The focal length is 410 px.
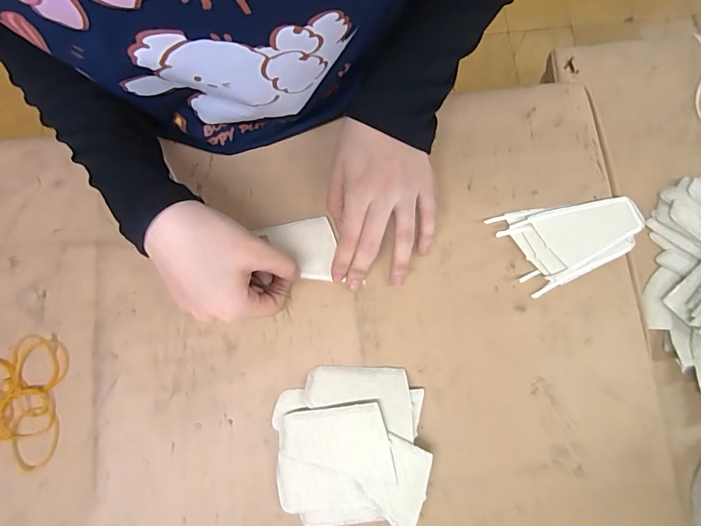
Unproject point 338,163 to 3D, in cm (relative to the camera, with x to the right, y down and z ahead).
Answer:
(-0.9, -8.2, 33.8)

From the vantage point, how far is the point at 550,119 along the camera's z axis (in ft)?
1.207

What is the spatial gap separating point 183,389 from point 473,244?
0.271 metres

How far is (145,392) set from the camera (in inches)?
13.54

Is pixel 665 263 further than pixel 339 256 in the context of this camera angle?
Yes

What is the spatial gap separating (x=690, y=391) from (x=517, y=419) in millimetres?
171

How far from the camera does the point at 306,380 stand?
34.0 centimetres

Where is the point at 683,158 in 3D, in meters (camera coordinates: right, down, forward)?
(0.327, -0.102, 0.386)

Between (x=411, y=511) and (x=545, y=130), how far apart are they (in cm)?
33.9

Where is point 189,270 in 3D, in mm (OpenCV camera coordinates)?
(-109, 5, 288)

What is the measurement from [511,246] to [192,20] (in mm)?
283

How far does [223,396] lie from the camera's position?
1.125 ft

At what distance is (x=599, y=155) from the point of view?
364 mm

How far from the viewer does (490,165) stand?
368 millimetres

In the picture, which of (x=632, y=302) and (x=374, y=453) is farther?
(x=632, y=302)

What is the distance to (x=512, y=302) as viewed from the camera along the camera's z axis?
345 millimetres

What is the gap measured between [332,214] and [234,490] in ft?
0.762

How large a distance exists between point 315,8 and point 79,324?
307 mm

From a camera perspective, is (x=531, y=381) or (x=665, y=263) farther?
(x=665, y=263)

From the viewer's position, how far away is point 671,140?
1.286 feet

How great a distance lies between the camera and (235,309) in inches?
11.89
